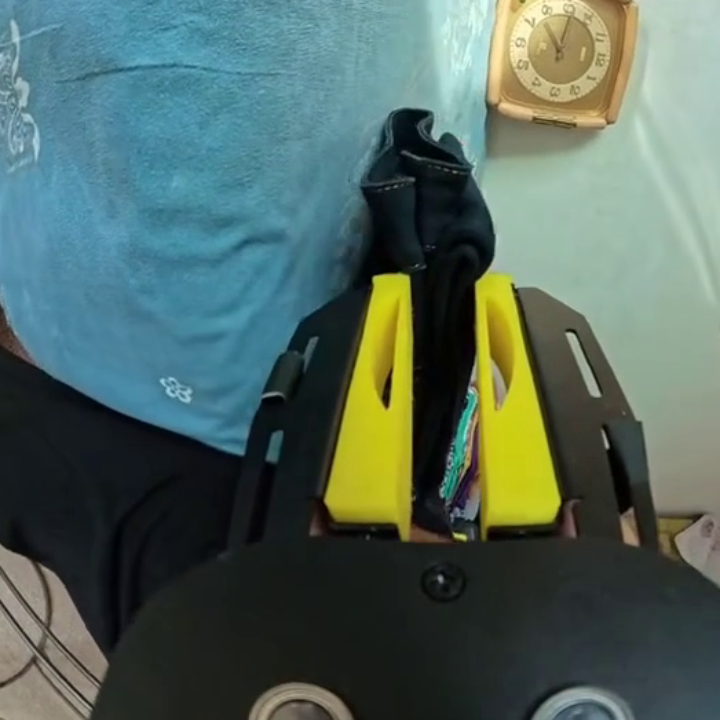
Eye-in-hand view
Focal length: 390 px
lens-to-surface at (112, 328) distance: 29.4 cm.
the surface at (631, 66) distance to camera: 79.2 cm.
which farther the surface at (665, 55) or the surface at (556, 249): The surface at (556, 249).
